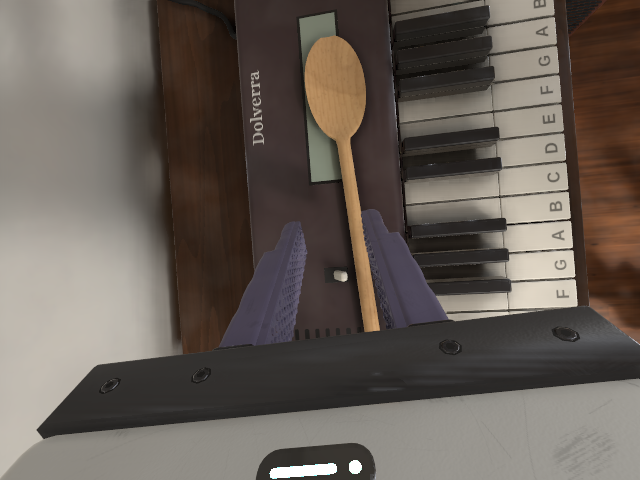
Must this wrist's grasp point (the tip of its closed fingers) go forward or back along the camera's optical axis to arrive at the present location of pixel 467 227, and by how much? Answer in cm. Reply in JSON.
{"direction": "forward", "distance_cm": 3.1}

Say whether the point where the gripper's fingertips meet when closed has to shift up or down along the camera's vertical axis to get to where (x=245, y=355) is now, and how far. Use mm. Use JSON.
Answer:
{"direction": "down", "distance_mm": 35}

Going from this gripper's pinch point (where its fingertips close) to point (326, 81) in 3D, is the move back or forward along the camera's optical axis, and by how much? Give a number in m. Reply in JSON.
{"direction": "forward", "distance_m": 0.045}

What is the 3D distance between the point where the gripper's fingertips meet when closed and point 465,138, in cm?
13.2

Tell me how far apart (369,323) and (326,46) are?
8.94 inches

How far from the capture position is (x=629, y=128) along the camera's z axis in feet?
2.926

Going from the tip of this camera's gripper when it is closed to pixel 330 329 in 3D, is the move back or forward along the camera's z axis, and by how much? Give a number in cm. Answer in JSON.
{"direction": "forward", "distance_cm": 5.2}

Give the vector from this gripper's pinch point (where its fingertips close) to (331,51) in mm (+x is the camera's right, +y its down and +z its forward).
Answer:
(0, -149, 43)

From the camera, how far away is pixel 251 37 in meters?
0.269

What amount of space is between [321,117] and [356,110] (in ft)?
0.095

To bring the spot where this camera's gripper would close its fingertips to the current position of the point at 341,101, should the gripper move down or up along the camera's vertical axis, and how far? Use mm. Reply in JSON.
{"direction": "up", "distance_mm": 109}

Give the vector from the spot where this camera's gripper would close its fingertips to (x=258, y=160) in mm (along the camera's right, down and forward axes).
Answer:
(-63, -64, 61)

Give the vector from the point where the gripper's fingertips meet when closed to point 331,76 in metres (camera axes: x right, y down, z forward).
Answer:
(0.001, -0.130, 0.045)

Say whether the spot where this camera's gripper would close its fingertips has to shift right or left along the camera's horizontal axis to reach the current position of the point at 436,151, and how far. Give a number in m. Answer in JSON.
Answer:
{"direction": "right", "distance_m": 0.089}

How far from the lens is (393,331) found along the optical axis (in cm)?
7.6

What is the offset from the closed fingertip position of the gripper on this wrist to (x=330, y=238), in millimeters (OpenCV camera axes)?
(0, 4, 52)

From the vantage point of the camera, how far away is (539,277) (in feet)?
0.819

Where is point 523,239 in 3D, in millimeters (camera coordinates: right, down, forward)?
(167, 0, 251)

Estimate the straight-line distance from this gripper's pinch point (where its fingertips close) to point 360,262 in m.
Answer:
0.049

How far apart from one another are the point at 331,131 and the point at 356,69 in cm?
5.4
